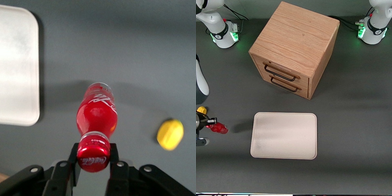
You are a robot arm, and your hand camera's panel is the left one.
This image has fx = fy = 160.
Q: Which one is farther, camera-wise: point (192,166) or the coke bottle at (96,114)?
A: Point (192,166)
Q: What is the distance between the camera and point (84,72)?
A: 14.5 inches
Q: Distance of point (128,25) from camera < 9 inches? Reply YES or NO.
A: NO
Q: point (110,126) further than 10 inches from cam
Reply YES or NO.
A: NO
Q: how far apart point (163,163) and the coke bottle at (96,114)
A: 15.7 inches
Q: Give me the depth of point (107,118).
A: 6.7 inches
